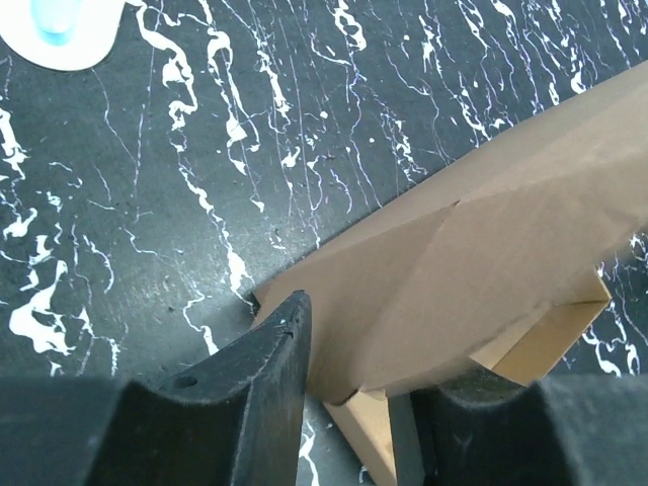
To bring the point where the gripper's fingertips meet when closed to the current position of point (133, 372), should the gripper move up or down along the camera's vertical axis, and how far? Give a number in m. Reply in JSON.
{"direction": "down", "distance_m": 0.065}

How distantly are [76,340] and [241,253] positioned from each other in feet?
0.39

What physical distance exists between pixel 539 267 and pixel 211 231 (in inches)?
10.81

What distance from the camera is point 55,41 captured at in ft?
1.01

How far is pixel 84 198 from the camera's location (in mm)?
300

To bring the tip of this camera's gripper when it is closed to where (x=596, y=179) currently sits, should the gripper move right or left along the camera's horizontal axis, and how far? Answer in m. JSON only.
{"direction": "right", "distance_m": 0.047}

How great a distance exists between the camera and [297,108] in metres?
0.37

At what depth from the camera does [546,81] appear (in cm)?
50.5

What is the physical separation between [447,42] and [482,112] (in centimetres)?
8.3

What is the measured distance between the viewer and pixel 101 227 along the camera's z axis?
30.0 cm

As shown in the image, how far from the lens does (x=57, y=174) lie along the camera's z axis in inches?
11.66

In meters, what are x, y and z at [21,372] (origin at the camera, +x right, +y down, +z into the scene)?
(-0.180, 0.077, 0.269)

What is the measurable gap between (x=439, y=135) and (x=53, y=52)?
1.057ft

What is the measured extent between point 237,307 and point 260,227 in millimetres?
63

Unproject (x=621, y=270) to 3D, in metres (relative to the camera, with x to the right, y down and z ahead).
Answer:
(0.352, 0.033, 0.494)

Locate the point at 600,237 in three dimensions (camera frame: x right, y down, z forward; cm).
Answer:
(5.0, -0.1, 7.6)

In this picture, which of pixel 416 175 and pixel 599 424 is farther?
pixel 416 175

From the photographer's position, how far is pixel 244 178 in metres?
0.34

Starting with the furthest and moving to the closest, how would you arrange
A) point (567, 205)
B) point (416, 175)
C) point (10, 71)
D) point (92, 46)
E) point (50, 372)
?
point (416, 175) → point (92, 46) → point (10, 71) → point (50, 372) → point (567, 205)

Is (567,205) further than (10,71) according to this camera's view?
No

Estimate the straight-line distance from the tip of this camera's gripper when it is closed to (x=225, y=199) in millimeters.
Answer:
209

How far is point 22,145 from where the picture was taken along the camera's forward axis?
29.2 centimetres

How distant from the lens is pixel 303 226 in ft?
1.16

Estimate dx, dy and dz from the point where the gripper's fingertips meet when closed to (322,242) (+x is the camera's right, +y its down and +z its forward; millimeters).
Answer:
(-7, -20, 209)

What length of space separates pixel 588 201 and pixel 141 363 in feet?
0.94

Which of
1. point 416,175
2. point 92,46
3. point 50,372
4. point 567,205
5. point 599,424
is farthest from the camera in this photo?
point 416,175

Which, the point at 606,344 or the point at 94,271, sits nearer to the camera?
the point at 94,271
